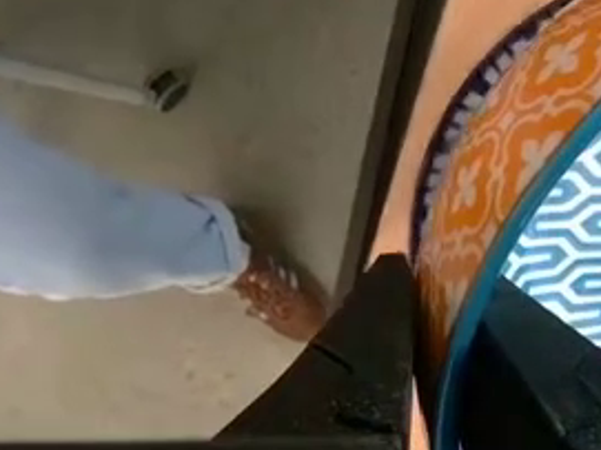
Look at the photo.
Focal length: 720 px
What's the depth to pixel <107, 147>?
About 105.7 cm.
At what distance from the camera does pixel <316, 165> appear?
About 98.4 cm.
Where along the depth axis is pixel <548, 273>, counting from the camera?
About 11.6 cm.
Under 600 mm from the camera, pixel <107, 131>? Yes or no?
No.
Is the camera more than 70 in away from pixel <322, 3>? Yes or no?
No.
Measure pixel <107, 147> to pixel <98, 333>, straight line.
About 28.4 cm.
